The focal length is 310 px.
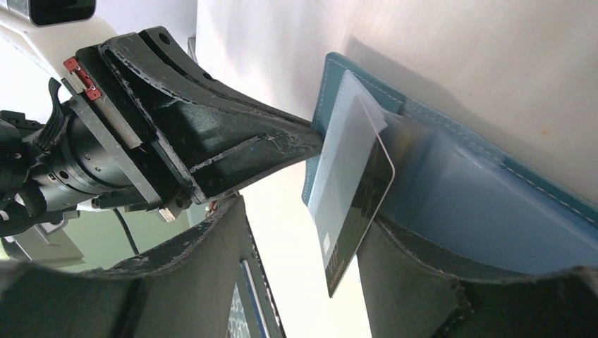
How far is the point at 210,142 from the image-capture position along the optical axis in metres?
0.18

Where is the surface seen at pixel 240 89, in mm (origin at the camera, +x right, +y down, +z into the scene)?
(-67, -88, 335)

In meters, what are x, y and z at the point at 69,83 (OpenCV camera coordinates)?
(-0.112, -0.041, 0.145)

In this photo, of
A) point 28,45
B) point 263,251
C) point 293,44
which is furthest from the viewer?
point 263,251

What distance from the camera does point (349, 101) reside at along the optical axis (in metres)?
0.14

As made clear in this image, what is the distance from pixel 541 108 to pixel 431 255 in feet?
0.17

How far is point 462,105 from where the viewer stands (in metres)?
0.10

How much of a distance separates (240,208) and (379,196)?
0.07 metres

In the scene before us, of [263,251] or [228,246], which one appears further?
[263,251]

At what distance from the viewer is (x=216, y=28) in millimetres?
404

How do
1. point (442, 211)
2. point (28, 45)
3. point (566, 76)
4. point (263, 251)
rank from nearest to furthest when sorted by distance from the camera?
point (566, 76) < point (442, 211) < point (28, 45) < point (263, 251)

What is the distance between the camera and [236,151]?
0.593 feet

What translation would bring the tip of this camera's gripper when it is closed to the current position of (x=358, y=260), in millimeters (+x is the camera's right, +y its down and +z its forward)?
(27, 23, -15)

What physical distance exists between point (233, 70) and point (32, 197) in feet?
0.76

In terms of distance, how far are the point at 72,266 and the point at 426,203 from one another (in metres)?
1.03

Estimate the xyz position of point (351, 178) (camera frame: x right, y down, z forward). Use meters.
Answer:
(0.023, 0.004, 0.140)

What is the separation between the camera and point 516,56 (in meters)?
0.09

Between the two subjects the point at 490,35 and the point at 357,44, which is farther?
the point at 357,44

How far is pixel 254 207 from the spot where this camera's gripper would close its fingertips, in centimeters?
19.9

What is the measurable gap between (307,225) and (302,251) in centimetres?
2.7

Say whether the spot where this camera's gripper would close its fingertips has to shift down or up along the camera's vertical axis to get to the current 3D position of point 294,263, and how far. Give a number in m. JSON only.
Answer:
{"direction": "down", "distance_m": 0.062}

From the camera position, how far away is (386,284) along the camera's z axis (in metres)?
0.09

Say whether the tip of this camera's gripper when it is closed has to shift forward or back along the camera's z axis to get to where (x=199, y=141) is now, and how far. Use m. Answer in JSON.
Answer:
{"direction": "forward", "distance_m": 0.029}

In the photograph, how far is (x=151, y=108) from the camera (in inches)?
6.40

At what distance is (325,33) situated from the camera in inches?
6.91

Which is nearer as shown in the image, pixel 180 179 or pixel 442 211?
pixel 442 211

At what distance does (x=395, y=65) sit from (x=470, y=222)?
0.233ft
